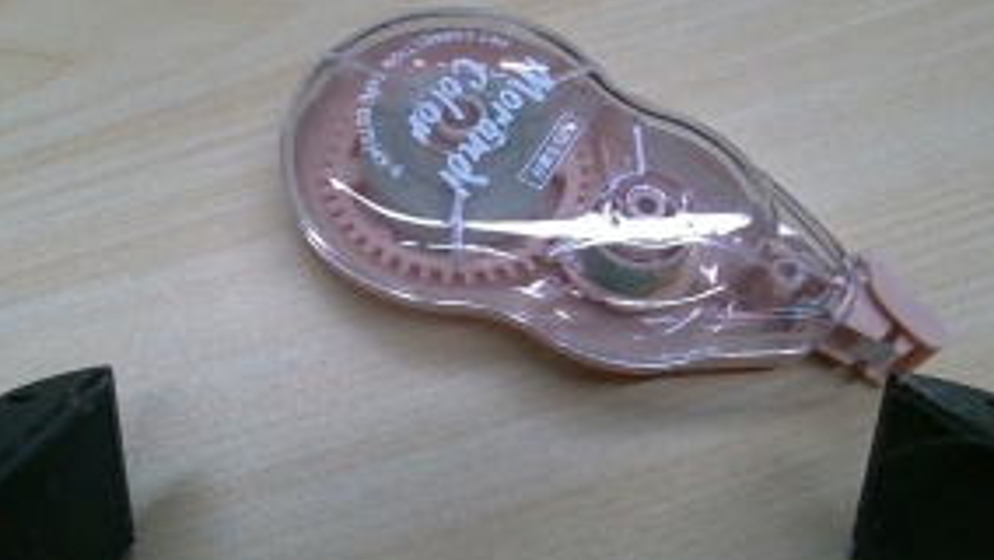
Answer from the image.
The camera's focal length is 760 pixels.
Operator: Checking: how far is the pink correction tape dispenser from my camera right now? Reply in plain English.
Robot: The depth at the pink correction tape dispenser is 105 millimetres.
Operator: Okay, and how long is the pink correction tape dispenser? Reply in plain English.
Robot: The longest side of the pink correction tape dispenser is approximately 93 millimetres.
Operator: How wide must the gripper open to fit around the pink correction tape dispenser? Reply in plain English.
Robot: To grasp the pink correction tape dispenser, the gripper must open about 38 millimetres.
